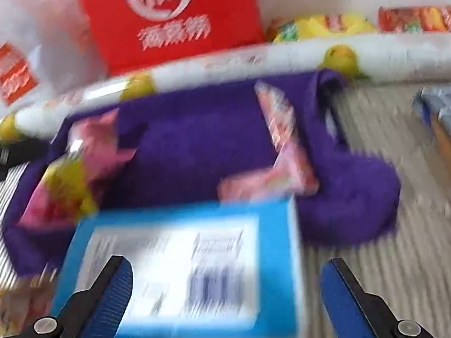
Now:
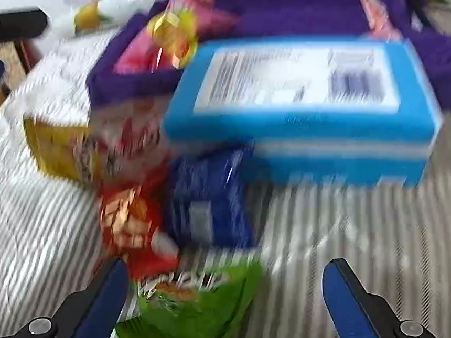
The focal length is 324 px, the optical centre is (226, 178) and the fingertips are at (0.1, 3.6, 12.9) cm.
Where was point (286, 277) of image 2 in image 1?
out of view
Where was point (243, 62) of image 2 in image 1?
[113, 251]
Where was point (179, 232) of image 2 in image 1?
out of view
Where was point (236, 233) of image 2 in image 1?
out of view
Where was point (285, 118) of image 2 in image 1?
[142, 334]
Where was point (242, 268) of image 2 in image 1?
out of view
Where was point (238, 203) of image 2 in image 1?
out of view
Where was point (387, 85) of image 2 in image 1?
[249, 284]
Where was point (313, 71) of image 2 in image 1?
[174, 271]
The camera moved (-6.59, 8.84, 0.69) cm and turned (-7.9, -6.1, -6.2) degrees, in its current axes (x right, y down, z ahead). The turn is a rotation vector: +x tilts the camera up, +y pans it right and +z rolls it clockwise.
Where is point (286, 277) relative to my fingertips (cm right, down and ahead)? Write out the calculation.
Same point in image 1: out of view, so can't triangulate
Depth ≈ 16.9 cm
Right of the camera ≈ 3.2 cm
Down from the camera ≈ 5.5 cm
Offset = (right, down, depth) - fingertips = (3.2, 5.5, 16.9) - (0.1, 3.6, 12.9) = (3.1, 1.9, 4.0) cm
If I closed now, would that point be between the fingertips? no
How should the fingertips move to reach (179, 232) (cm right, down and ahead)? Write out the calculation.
Same point in image 1: out of view, so can't triangulate
Depth ≈ 18.9 cm
Right of the camera = (x - centre x) · depth / focal length = (179 - 226) · 18.9 / 324 = -2.7 cm
Down from the camera = (y - centre y) · depth / focal length = (232 - 178) · 18.9 / 324 = 3.1 cm
Offset = (right, down, depth) - fingertips = (-2.7, 3.1, 18.9) - (0.1, 3.6, 12.9) = (-2.8, -0.5, 6.0) cm
If I closed now, would that point be between the fingertips? no
